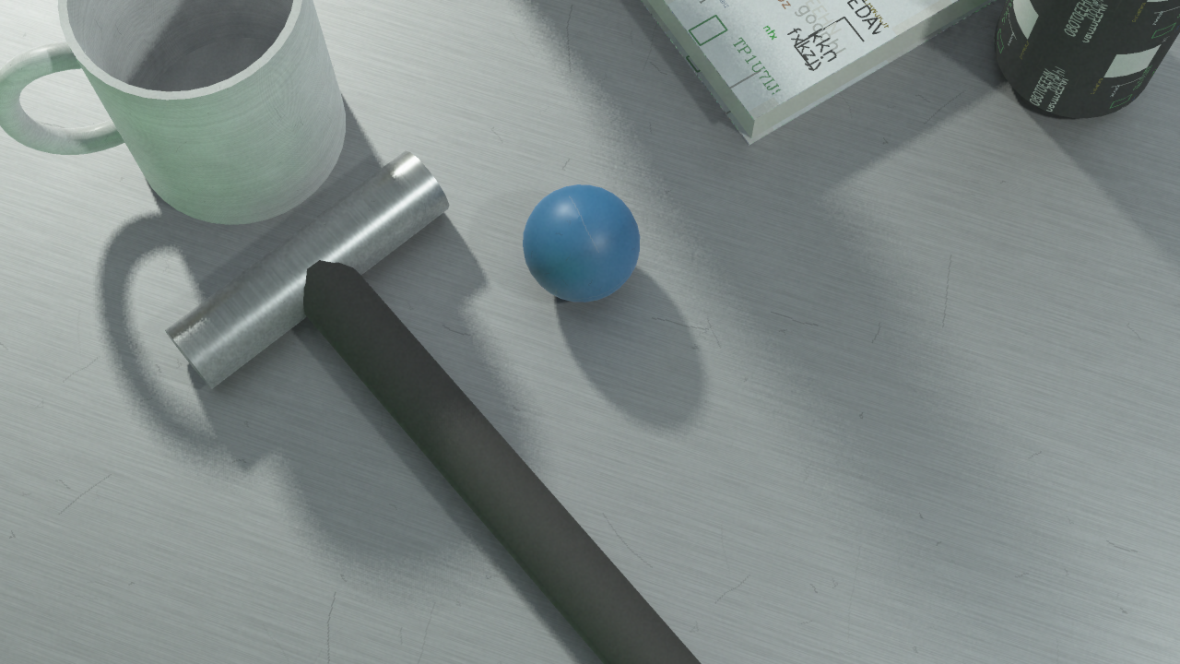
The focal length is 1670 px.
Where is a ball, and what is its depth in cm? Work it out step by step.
Position in the image: (581, 243)
Edge pixels: (581, 184), (581, 302)
Apparent span = 302 - 184 = 118 px
Physical span ≈ 4.2 cm
Depth = focal length * physical span / apparent span = 1670 * 4.2 / 118 = 59.4 cm
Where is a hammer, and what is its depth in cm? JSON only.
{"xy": [421, 397], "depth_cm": 58.2}
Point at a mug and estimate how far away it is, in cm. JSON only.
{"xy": [204, 134], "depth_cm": 56.5}
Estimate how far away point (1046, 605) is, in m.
0.580
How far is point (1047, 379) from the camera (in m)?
0.610
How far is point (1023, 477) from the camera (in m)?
0.597
